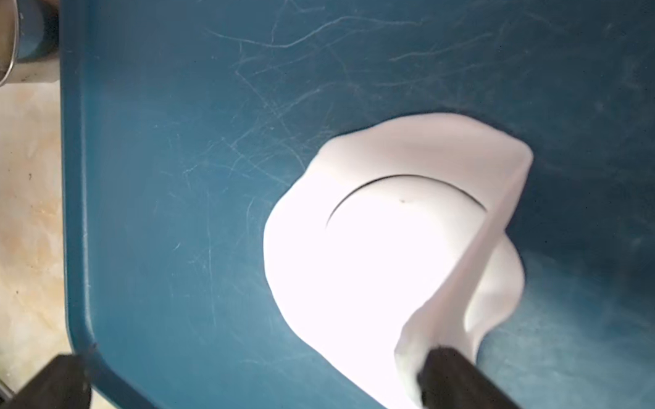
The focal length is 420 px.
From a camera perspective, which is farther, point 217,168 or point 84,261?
point 84,261

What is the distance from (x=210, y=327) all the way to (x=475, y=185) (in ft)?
0.44

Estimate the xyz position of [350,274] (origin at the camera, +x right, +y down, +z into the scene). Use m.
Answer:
(0.007, 0.023, 0.159)

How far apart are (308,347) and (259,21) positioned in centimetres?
12.6

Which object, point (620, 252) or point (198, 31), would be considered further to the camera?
point (198, 31)

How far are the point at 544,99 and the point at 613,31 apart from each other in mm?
22

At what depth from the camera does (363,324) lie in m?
0.16

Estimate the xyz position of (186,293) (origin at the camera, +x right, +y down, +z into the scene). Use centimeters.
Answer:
(-7.1, 4.1, 20.3)

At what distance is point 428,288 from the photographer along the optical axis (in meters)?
0.15

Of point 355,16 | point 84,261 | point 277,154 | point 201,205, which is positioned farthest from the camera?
point 84,261

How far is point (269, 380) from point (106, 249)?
0.12 metres

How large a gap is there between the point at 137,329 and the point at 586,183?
0.21 m

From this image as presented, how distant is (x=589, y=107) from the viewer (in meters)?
0.12

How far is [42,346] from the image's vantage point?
0.29 meters

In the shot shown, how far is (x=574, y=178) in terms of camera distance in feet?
0.42

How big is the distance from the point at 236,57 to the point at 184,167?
2.21 inches

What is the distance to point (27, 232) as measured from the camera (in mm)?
274

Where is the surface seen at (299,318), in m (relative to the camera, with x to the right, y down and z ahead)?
(-0.013, 0.041, 0.173)

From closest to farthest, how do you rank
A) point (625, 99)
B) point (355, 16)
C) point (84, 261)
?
point (625, 99) → point (355, 16) → point (84, 261)

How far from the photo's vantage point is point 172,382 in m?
0.22

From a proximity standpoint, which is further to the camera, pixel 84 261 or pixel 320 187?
pixel 84 261

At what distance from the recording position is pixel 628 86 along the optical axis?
0.396 ft

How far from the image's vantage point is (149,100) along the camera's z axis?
191 mm
